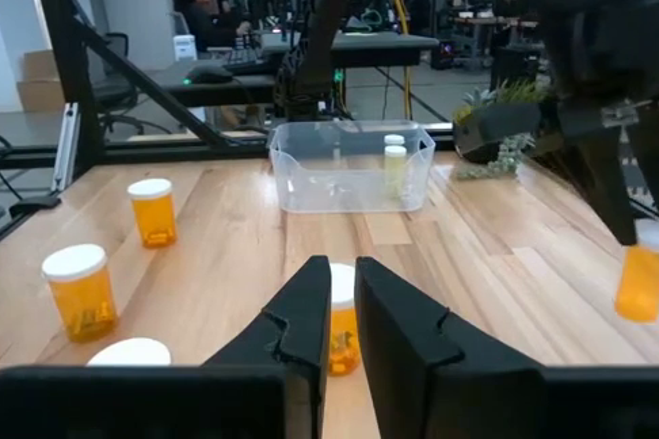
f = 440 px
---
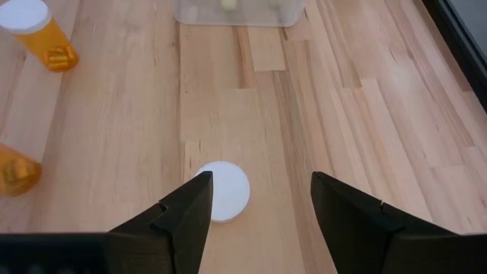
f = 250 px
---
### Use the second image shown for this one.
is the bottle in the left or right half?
left

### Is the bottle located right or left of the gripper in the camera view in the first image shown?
right

